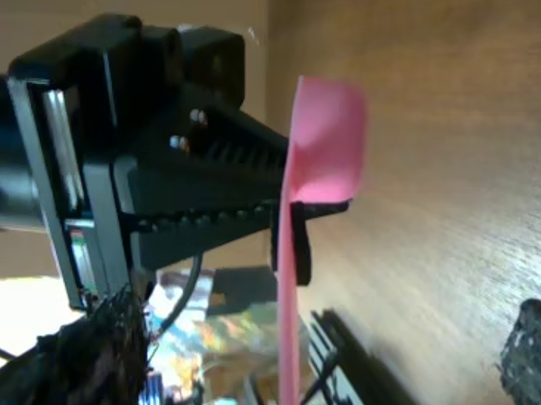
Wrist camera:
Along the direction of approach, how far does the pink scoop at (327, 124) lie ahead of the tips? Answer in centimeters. The fingertips would draw level with the pink scoop at (327, 124) after a forward move of 7 cm.
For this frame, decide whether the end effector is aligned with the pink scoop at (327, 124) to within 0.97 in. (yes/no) yes
